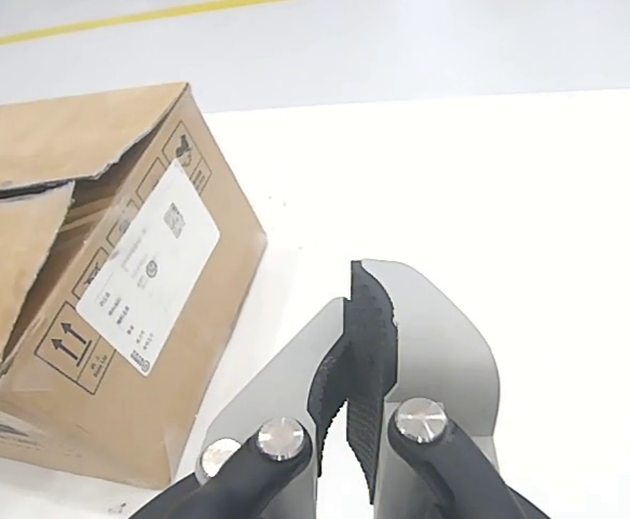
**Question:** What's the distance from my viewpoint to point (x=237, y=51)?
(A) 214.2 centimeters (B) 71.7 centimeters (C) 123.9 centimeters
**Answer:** (A) 214.2 centimeters

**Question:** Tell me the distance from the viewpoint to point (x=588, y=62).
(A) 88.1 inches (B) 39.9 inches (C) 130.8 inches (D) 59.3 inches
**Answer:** (D) 59.3 inches

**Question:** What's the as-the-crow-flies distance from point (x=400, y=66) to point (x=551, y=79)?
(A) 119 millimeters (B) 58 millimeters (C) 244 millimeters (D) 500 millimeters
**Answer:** (D) 500 millimeters

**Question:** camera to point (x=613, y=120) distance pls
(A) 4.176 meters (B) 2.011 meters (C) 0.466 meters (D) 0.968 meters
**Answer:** (C) 0.466 meters

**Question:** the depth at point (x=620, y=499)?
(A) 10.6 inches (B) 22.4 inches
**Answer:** (A) 10.6 inches

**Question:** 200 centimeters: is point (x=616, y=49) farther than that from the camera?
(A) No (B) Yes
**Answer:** (A) No

